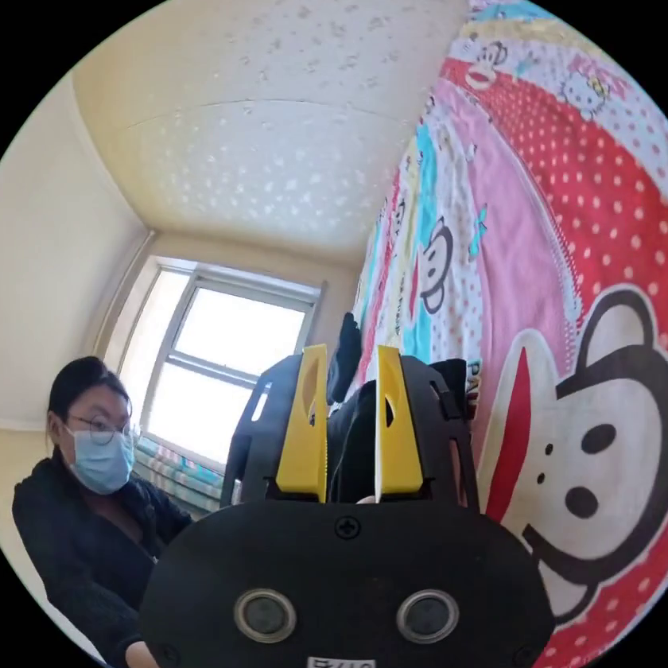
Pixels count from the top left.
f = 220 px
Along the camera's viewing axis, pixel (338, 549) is 3.5 cm out.
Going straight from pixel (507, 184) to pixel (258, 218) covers 165.7 cm.
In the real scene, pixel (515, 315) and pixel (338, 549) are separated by 19.3 cm, point to point.
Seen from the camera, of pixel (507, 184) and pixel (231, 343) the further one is pixel (231, 343).
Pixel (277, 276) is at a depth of 171.6 cm.
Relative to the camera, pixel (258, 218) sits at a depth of 148.1 cm.
